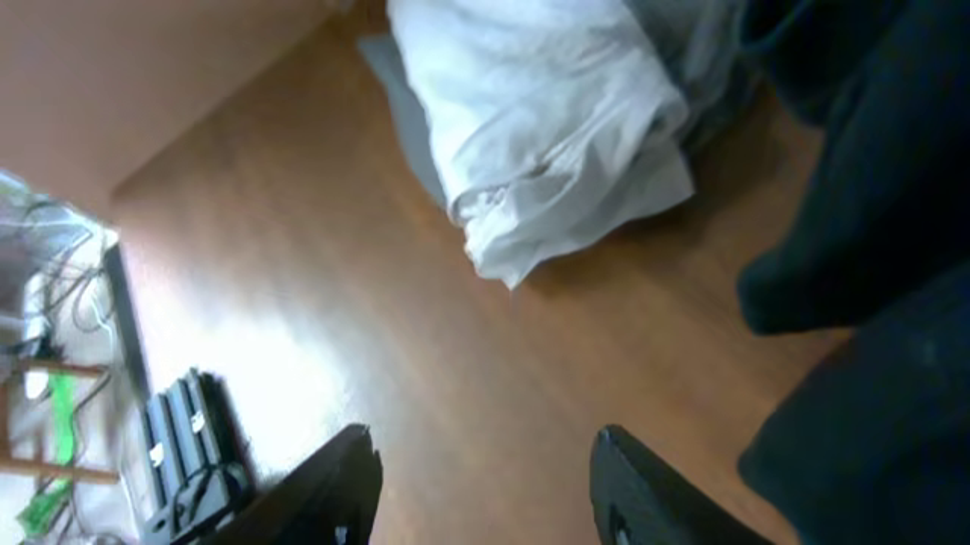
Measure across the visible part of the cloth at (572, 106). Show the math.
Actual span ≈ 16.7 cm
Opposite edges: (432, 150), (667, 78)
Span in the image = √((667 − 432)² + (150 − 78)²) = 246 px
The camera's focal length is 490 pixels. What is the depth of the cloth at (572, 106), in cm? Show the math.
Distance = focal length × actual span / span in the image = 490 × 16.7 / 246 = 33.3 cm
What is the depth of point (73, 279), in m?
1.98
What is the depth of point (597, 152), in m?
0.31
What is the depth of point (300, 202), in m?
0.48
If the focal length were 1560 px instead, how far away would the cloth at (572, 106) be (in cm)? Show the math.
Distance = focal length × actual span / span in the image = 1560 × 16.7 / 246 = 105.9 cm
